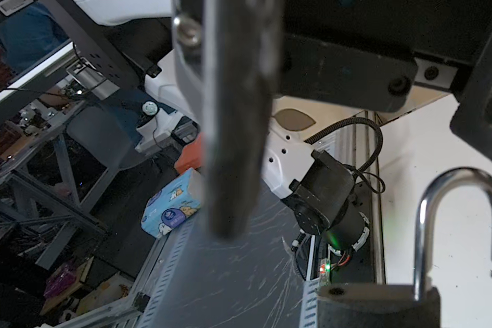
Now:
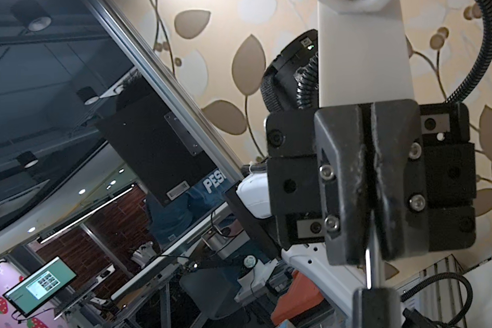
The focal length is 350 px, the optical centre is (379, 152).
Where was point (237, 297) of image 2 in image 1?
[139, 146]
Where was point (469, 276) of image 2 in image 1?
[385, 128]
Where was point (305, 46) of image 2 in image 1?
out of view
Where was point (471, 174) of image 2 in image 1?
moved
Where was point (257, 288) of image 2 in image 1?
[161, 138]
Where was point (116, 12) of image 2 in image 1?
out of view
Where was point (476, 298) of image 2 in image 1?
[388, 144]
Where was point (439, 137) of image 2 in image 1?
moved
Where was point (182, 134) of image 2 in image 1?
out of view
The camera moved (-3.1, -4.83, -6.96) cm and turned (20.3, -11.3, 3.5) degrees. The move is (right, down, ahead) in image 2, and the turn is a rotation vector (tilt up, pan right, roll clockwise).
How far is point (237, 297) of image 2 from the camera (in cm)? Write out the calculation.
Match in image 1: (139, 146)
Lens distortion: small, but non-square pixels can throw off triangulation
Depth by eye ≈ 142.1 cm
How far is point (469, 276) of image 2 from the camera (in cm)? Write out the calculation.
Match in image 1: (385, 128)
Lens distortion: small, but non-square pixels can throw off triangulation
Depth by eye ≈ 72.8 cm
